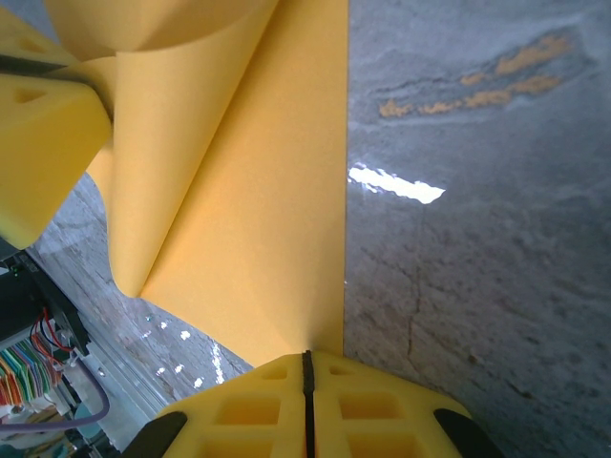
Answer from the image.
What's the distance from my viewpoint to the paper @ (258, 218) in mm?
85 mm.
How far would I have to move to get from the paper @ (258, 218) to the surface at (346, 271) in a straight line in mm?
25 mm.
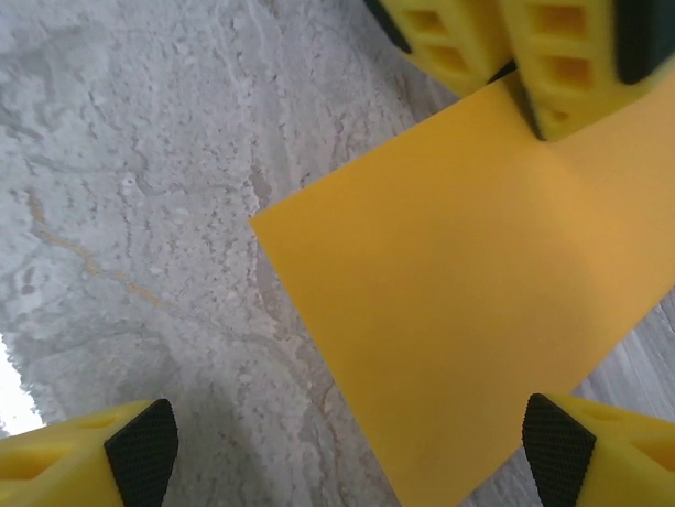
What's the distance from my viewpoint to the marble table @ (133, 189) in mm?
124 mm.
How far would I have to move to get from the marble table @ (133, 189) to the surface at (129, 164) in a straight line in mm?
8 mm.
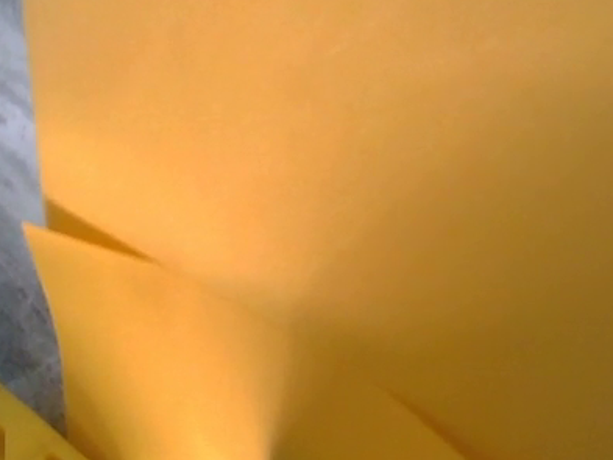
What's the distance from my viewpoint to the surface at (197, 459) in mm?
101 mm.
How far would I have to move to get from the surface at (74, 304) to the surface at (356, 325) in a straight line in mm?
59 mm.
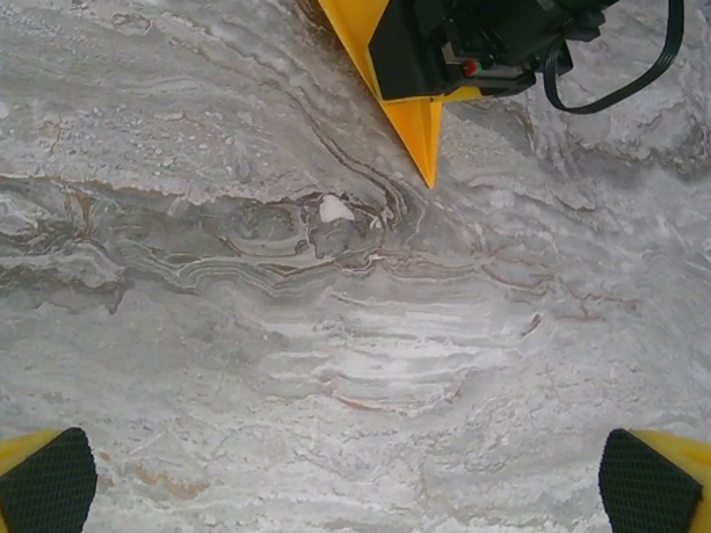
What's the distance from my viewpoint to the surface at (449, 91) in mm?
298 mm.
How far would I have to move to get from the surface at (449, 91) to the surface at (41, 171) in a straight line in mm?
216 mm.
